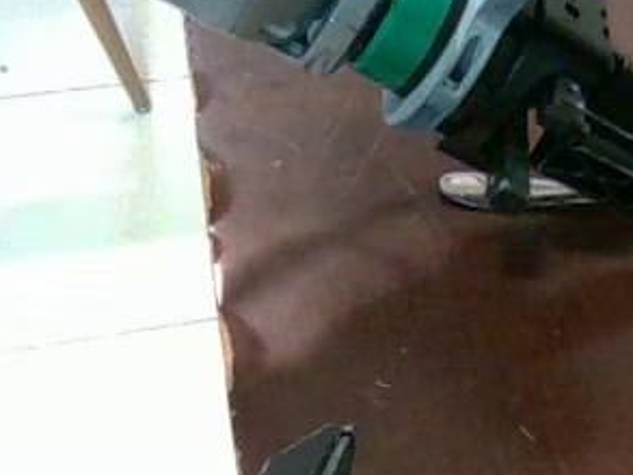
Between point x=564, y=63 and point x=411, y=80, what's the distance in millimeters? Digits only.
47

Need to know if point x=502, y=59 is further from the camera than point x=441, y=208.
No

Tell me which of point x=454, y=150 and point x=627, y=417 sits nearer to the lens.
point x=627, y=417

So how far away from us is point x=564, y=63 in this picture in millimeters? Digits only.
266

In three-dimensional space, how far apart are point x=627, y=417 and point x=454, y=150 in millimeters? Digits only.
102

